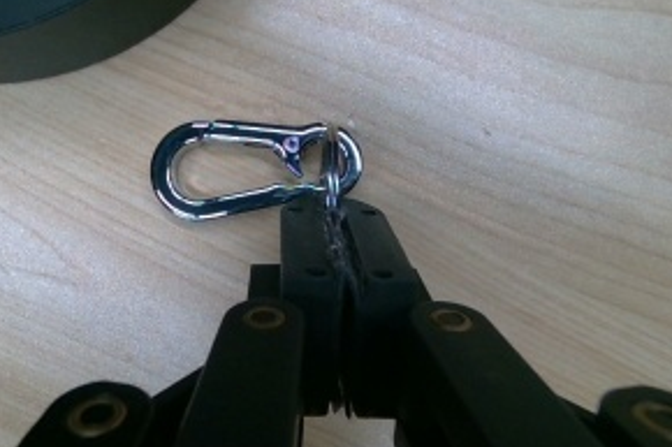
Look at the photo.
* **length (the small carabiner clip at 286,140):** 5.0 cm
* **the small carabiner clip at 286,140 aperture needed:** 2.0 cm
